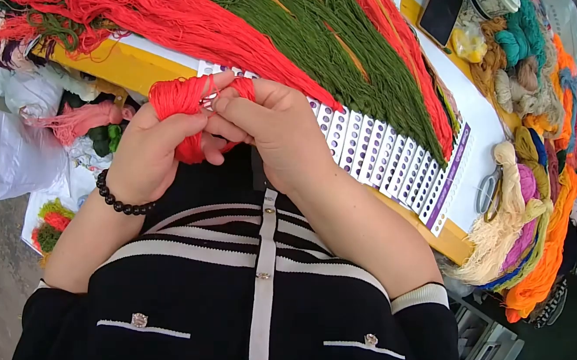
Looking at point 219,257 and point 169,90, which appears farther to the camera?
point 219,257

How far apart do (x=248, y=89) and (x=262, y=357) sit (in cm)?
22.4

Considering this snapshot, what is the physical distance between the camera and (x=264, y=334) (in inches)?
7.23

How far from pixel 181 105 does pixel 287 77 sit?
19.0cm

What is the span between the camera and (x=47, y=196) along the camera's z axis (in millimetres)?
803

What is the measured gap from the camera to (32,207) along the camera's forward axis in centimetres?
79.0

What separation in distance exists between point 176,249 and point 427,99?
1.428 ft

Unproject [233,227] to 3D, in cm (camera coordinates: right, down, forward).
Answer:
(-5.8, 5.1, 28.1)

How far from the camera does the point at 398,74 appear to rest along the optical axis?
1.258 ft

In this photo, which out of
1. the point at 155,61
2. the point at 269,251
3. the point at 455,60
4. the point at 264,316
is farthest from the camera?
the point at 455,60

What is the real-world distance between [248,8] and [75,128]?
82.0cm

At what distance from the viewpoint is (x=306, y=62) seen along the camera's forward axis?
363 mm

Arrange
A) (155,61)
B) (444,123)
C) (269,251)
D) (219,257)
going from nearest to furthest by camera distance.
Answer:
(219,257) < (269,251) < (155,61) < (444,123)

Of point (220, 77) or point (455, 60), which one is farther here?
point (455, 60)

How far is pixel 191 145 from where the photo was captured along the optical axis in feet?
0.798

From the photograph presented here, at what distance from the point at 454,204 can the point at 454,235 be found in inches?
2.54

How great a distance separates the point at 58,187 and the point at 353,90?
1.135 meters

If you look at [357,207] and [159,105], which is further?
[357,207]

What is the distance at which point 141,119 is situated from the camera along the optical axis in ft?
0.672

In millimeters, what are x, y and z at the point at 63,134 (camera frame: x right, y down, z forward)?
(-800, -189, 722)

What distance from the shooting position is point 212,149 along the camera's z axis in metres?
0.242

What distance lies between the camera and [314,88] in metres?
0.372

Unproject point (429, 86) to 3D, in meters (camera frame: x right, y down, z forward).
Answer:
(0.251, -0.163, 0.407)
